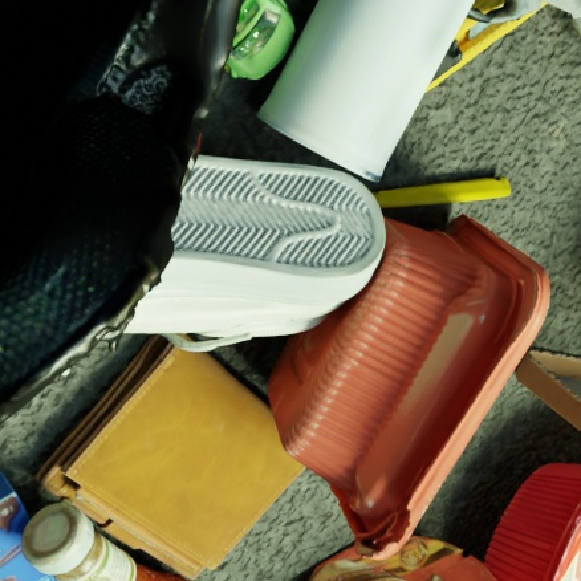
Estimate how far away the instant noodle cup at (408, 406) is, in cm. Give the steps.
Edge pixels: (541, 266), (360, 552)
Actual span ≈ 17.5 cm
Span in pixels = sqrt((541 - 360)^2 + (552 - 266)^2) = 338 px
Focal length ≈ 1220 px
Depth = focal length * actual span / span in pixels = 1220 * 17.5 / 338 = 63.2 cm
